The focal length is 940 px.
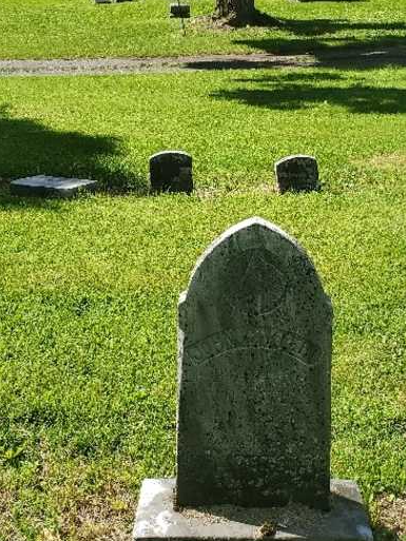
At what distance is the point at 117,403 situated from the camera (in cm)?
567

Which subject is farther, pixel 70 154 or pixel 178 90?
pixel 178 90

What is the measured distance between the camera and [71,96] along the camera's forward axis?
1584 cm

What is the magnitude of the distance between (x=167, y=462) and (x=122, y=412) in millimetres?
571

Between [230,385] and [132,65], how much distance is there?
16.1 m

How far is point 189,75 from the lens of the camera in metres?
17.7

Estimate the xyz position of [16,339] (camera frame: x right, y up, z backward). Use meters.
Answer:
(-1.26, -0.46, -6.52)

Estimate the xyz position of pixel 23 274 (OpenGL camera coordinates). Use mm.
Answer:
(-1434, -25, -7666)

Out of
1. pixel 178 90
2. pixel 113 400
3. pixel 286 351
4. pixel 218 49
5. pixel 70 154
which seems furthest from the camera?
pixel 218 49

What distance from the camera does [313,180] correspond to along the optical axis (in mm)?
9961

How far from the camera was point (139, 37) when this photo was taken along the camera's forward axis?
22609 mm

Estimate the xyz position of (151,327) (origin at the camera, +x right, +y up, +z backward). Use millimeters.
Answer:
(-357, -391, -6659)

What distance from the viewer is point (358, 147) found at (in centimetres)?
1170

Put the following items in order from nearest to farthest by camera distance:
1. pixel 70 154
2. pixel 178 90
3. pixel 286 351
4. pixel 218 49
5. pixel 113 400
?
pixel 286 351 → pixel 113 400 → pixel 70 154 → pixel 178 90 → pixel 218 49

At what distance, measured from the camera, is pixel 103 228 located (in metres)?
8.87

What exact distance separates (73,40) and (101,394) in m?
18.1

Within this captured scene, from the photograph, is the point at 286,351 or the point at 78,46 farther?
the point at 78,46

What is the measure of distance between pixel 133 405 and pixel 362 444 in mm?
1358

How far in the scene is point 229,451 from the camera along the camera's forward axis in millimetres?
4237

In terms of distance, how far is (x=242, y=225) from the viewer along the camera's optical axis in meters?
3.88

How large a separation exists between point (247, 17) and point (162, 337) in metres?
17.3

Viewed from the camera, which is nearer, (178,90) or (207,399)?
(207,399)

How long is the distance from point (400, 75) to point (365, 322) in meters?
11.4
